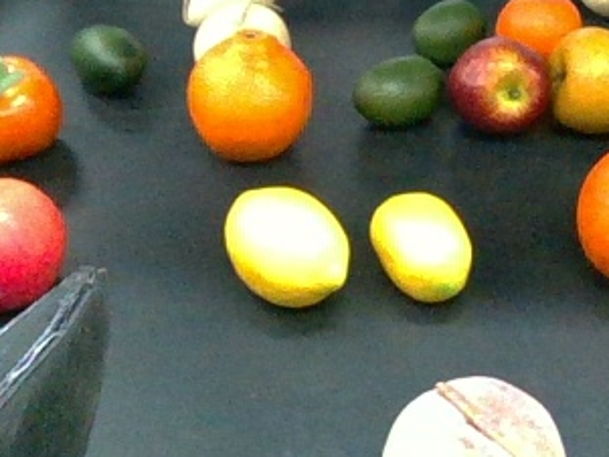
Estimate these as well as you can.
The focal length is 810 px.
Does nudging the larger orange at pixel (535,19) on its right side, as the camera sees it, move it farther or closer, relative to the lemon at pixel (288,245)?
Closer.
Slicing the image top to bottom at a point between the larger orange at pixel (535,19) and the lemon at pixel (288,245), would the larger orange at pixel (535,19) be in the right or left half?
Right.
